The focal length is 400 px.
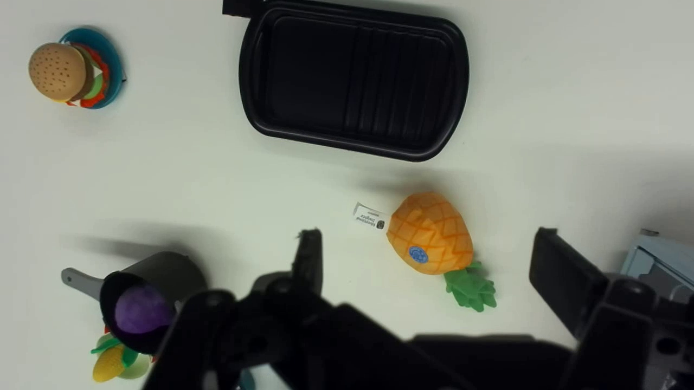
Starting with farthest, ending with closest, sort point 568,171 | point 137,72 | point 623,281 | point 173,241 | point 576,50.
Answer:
point 173,241, point 137,72, point 568,171, point 576,50, point 623,281

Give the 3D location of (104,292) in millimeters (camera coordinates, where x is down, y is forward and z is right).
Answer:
(124, 516, -315)

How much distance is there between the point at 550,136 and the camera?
0.449m

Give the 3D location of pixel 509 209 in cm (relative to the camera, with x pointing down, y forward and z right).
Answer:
(1.6, 47.6, 19.4)

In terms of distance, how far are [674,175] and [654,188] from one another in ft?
0.076

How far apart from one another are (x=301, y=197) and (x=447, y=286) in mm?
211

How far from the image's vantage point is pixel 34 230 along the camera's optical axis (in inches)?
23.66

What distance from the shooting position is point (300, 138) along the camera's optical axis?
18.62 inches

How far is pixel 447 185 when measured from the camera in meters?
0.481

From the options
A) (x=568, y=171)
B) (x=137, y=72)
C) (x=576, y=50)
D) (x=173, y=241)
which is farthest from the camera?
(x=173, y=241)

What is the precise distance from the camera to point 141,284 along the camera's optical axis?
52.8cm

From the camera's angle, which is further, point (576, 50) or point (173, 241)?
point (173, 241)

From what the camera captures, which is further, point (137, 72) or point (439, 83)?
point (137, 72)

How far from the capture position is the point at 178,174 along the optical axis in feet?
1.771

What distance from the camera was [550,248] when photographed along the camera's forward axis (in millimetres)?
146

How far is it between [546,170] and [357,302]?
0.290 m

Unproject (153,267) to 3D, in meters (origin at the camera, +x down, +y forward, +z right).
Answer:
(0.089, 0.498, -0.244)

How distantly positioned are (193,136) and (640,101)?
527mm

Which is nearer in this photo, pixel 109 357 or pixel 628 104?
pixel 628 104

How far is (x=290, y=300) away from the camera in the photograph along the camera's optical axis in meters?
0.110

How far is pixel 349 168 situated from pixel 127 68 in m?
0.320

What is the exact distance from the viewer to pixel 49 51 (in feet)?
1.546

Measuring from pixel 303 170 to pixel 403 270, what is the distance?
182 mm
